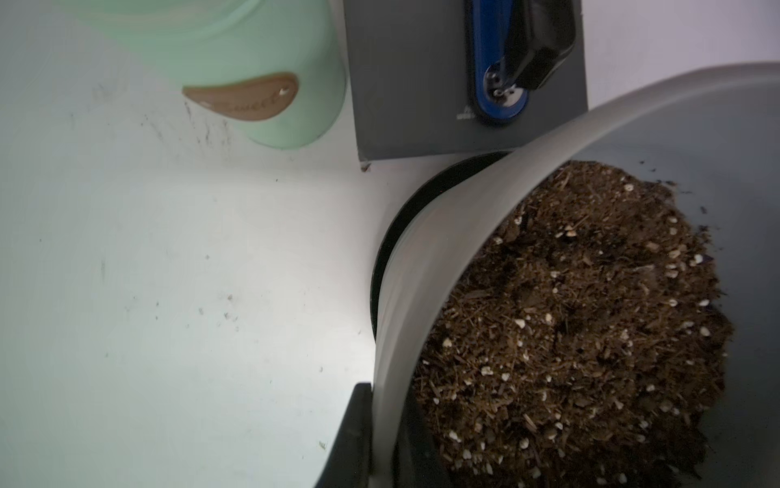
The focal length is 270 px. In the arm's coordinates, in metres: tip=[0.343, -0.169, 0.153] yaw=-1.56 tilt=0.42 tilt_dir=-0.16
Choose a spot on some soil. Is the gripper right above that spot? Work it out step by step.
Soil: pixel (569, 338)
Going straight down, the gripper lands at: (385, 395)
Error right in the image ≈ 0.094 m
Error up in the image ≈ 0.003 m
Image right, in the arm's axes = (cos(yaw), sin(yaw)) = (cos(-1.56), sin(-1.56)) = (0.011, -1.000)
Image up, in the arm's axes = (-sin(yaw), cos(yaw)) = (1.000, 0.011)
Move = error right * image right + error up * image up = 0.094 * (0.011, -1.000) + 0.003 * (1.000, 0.011) = (0.004, -0.094) m
Goal = tip + move = (0.343, -0.169) + (0.004, -0.094) = (0.347, -0.263) m
Length of the move = sqrt(0.004^2 + (-0.094)^2) = 0.094 m
Lined up (within 0.02 m)? 0.094 >= 0.02, so no
